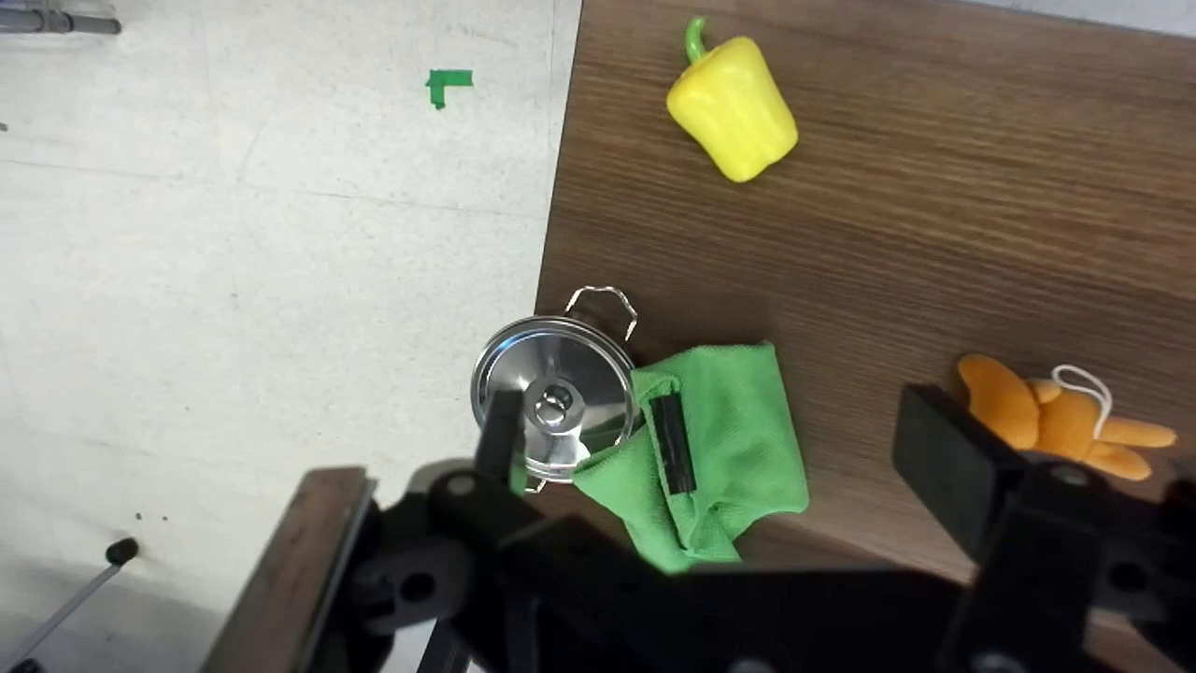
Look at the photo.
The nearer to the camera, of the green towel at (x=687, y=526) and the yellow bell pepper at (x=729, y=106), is the yellow bell pepper.
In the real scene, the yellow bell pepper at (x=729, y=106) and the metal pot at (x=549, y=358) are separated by 16.7 centimeters, point to point.
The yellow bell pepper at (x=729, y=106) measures 4.6 centimeters across.
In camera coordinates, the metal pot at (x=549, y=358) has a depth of 39.3 centimeters.
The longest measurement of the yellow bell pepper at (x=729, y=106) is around 7.2 centimeters.
